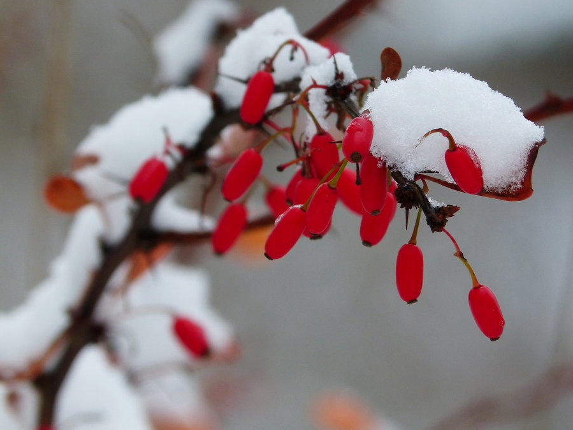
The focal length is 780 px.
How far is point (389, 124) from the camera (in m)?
0.120
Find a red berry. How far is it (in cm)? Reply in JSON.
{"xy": [373, 184], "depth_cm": 11.5}
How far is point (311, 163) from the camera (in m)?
0.135
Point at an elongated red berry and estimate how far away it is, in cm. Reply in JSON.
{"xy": [409, 272], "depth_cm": 12.5}
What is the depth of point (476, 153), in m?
0.119
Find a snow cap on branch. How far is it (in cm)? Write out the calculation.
Location: (454, 116)
Edges: (366, 105), (539, 140)
Span in the image = √((539 - 366)² + (140 - 105)²) = 177 px
Actual span ≈ 2.7 cm
Distance from the camera = focal length × actual span / span in the image = 780 × 2.7 / 177 = 11.9 cm
